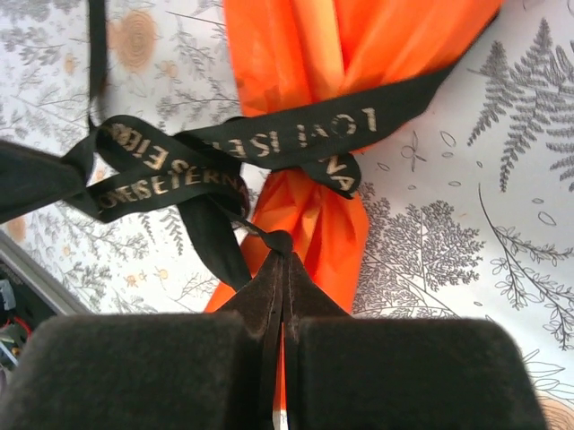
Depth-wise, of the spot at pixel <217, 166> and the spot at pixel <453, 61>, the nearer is the spot at pixel <453, 61>.
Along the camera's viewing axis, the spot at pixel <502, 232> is 7 inches out.
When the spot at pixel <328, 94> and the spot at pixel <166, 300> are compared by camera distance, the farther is the spot at pixel <166, 300>.
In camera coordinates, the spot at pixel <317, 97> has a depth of 7 inches.
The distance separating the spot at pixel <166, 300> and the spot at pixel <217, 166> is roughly 7 inches.
